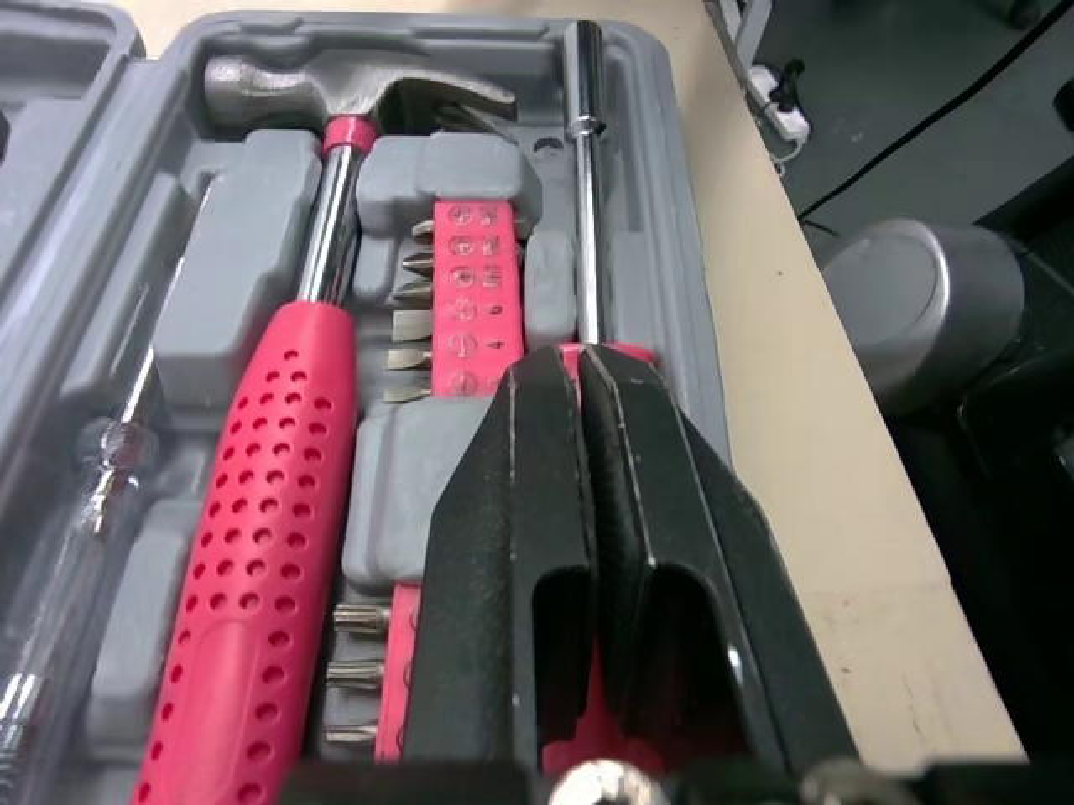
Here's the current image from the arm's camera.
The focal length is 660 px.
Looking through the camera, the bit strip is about 120 millimetres away.
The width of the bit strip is 16 millimetres.
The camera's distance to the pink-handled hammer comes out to 99 millimetres.
